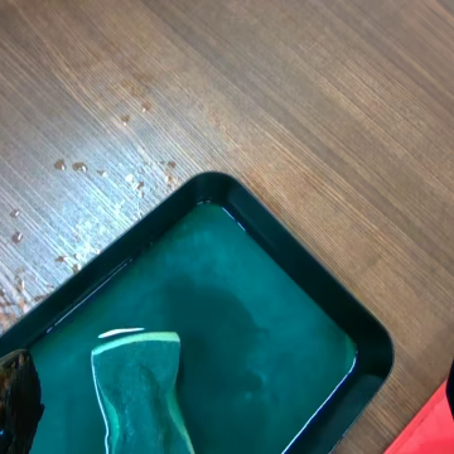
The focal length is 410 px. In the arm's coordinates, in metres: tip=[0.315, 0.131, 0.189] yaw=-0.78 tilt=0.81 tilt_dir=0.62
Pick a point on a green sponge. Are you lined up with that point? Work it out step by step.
Green sponge: pixel (134, 361)
Going straight down, the gripper lands at: (189, 371)
Offset right in the image ~ -0.035 m
Offset up in the image ~ 0.006 m
Image right, in the arm's axes = (cos(yaw), sin(yaw)) = (cos(-0.78), sin(-0.78)) = (0.711, -0.703)
Image up, in the arm's axes = (-sin(yaw), cos(yaw)) = (0.703, 0.711)
Move = offset right * image right + offset up * image up = -0.035 * (0.711, -0.703) + 0.006 * (0.703, 0.711) = (-0.021, 0.029) m
Goal = tip + move = (0.315, 0.131) + (-0.021, 0.029) = (0.294, 0.160) m
Length of the move = sqrt((-0.021)**2 + 0.029**2) = 0.036 m
Lined up (within 0.02 m)? 0.036 >= 0.02, so no
